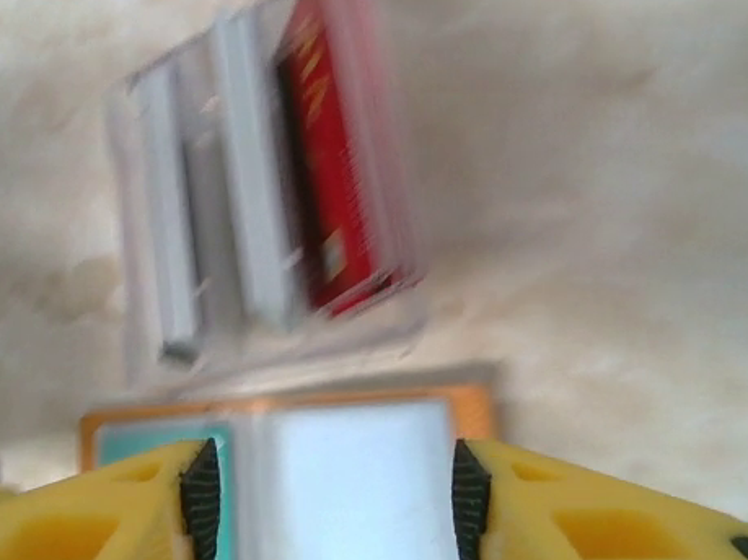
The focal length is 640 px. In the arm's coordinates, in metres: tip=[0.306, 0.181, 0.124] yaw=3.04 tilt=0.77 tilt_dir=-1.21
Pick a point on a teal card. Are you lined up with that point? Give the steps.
Teal card: pixel (121, 441)
Going straight down, the gripper lands at: (482, 421)
Gap right in the picture: about -0.136 m
Gap up in the picture: about -0.011 m
Picture right, in the arm's axes = (cos(yaw), sin(yaw)) = (cos(3.04), sin(3.04)) = (-0.995, 0.101)
Picture up, in the arm's axes = (-sin(yaw), cos(yaw)) = (-0.101, -0.995)
Move = gap right * picture right + gap up * picture up = -0.136 * (-0.995, 0.101) + (-0.011) * (-0.101, -0.995) = (0.136, -0.003) m
New position = tip + move = (0.306, 0.181) + (0.136, -0.003) = (0.442, 0.178) m
Length of the move = sqrt(0.136^2 + (-0.003)^2) = 0.136 m
Lined up (within 0.02 m)? 0.136 >= 0.02, so no
